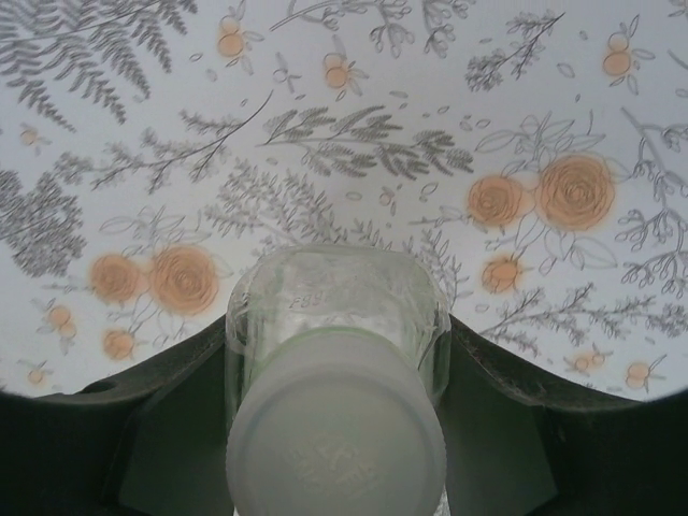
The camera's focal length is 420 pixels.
I need to know if the spot at (602, 113) is closer than 40 centimeters to the camera. Yes or no?

yes

depth of the spot at (299, 73)
Give it in cm. Number only.

21.8

Is the spot at (456, 137) at less than 10 centimeters from the camera? Yes or no?

no

Where along the depth axis is the spot at (628, 335), counting from the camera? Give it in cm. Number only.

22.5

Measure how far the spot at (74, 243) and the spot at (602, 113) are from each other. Give it in cm. Number only.

29.3

How far would I have to move to get from the spot at (456, 137) to the spot at (628, 335) in a straight line? Give it in cm. Number only.

14.1

